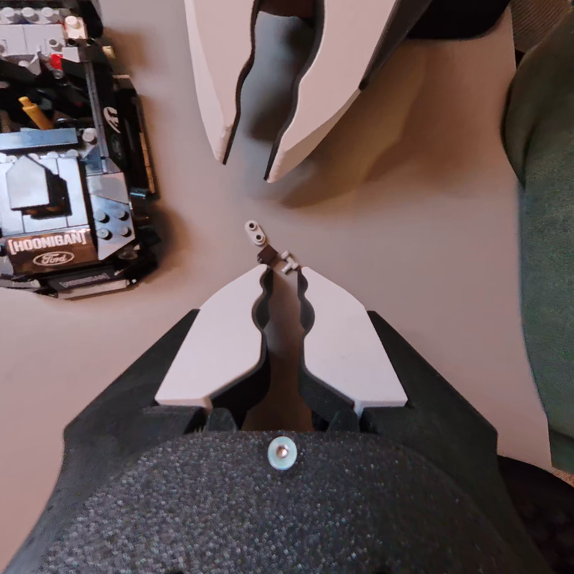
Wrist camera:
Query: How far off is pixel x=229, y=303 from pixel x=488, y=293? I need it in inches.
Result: Approximately 7.1 inches.
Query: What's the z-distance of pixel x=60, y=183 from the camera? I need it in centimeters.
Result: The depth is 10.6 centimeters.
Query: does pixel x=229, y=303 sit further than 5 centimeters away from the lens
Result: Yes
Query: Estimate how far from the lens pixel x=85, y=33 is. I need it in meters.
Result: 0.123 meters or so.
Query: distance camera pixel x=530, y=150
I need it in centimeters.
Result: Close to 17.0 centimeters.
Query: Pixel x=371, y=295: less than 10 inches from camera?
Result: Yes
